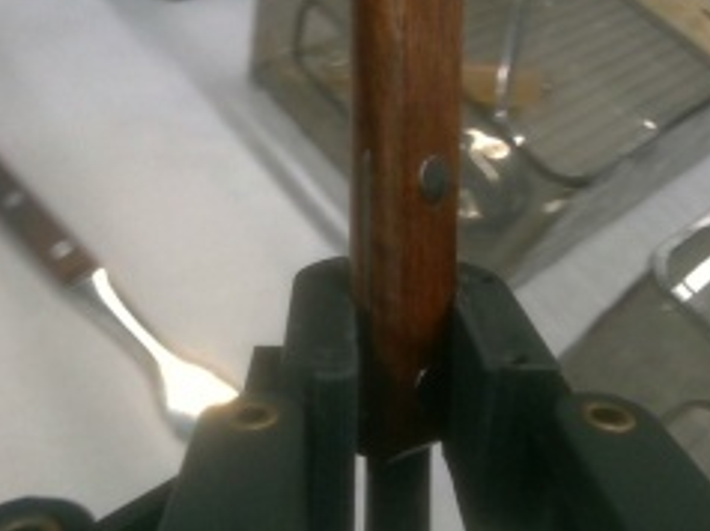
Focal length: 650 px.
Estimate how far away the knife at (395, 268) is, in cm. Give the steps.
Actual size: about 1.4 cm
Opposite edges: (353, 268), (457, 268)
Size in pixels = 457 - 353 = 104 px
Depth = focal length * actual size / size in pixels = 650 * 1.4 / 104 = 8.7 cm
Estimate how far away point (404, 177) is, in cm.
8.1
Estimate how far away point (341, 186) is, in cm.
26.5
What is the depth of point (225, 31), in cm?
30.4
